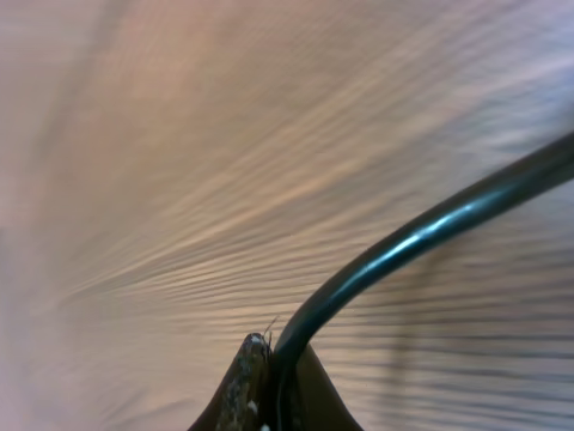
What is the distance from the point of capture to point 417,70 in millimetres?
110

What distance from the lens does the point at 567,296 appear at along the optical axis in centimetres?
9.2

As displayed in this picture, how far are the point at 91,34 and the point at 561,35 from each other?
0.908 ft

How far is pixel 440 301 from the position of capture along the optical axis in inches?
4.55

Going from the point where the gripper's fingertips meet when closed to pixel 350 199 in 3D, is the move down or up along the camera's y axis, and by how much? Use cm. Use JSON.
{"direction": "up", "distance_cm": 4.0}

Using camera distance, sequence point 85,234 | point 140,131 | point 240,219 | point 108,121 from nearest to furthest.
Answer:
point 240,219 < point 140,131 < point 108,121 < point 85,234

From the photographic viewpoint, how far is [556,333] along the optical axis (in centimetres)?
9.5

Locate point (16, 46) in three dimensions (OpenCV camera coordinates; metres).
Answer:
(-0.182, -0.114, 0.258)

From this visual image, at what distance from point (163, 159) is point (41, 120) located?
0.219m

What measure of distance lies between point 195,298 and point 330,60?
0.500 feet

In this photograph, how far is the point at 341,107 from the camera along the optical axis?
0.131 metres

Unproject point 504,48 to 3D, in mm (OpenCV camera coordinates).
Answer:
(53, -41, 94)

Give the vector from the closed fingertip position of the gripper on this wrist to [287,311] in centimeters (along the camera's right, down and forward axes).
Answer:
(0.0, 0.7, 7.1)

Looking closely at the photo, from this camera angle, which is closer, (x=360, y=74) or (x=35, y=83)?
(x=360, y=74)

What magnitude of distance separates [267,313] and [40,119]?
0.319m

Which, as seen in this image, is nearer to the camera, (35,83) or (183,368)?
(183,368)

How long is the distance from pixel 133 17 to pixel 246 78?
11.5 centimetres

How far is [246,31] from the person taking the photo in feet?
0.521

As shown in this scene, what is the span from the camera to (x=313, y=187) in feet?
0.475

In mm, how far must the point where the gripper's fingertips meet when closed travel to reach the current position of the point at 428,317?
50

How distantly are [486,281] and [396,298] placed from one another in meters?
0.030

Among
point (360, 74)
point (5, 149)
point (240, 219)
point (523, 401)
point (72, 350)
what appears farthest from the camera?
point (72, 350)

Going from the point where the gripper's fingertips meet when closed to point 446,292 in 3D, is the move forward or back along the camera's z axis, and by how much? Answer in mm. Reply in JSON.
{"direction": "forward", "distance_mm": 19}

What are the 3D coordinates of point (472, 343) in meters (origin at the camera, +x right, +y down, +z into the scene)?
(0.053, 0.036, 0.110)

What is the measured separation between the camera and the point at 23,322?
0.706 meters

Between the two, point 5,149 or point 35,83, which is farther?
point 5,149

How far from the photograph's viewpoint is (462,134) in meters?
0.104
